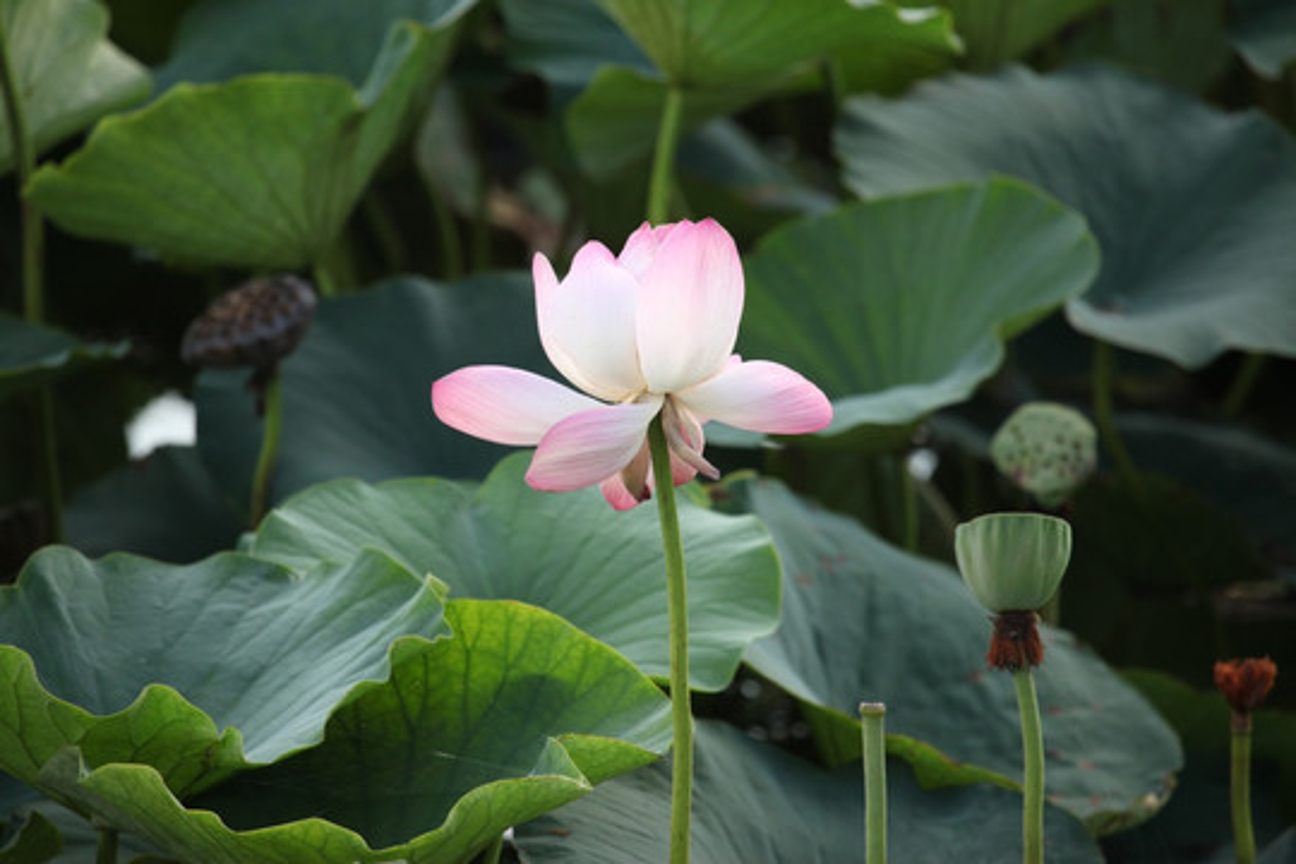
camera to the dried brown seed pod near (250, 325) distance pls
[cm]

Approximately 180 cm.

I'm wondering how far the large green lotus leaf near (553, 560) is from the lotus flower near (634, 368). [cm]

Approximately 41 cm.

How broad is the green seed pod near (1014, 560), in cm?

6 cm

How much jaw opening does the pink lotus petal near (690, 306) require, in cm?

About 5 cm, judging by the image.

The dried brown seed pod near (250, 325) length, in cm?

Around 11 cm, longest side.

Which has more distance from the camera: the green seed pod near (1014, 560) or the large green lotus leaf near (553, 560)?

The large green lotus leaf, it's more distant.

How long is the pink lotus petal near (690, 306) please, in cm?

It measures roughly 9 cm.

